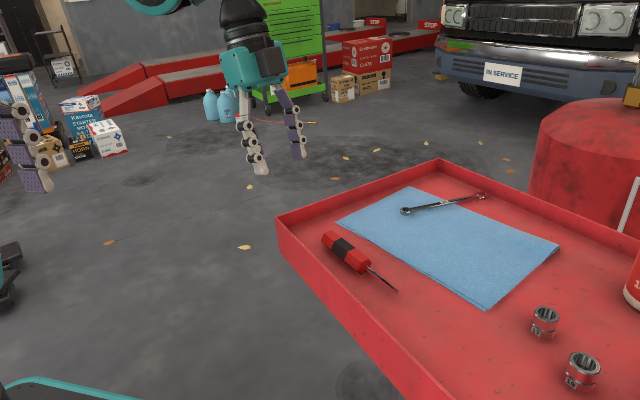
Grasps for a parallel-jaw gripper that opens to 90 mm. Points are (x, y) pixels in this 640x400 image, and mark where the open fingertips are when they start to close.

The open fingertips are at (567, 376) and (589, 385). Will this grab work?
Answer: No

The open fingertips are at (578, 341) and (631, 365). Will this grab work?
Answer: No

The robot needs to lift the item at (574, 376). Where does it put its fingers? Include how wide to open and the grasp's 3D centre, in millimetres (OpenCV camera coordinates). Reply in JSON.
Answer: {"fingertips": [[552, 364], [607, 392]], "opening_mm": 50, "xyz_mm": [270, 186, 406]}

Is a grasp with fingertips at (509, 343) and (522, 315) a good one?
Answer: No

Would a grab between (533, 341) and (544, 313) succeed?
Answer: Yes

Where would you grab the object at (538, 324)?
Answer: [[520, 320], [566, 336]]

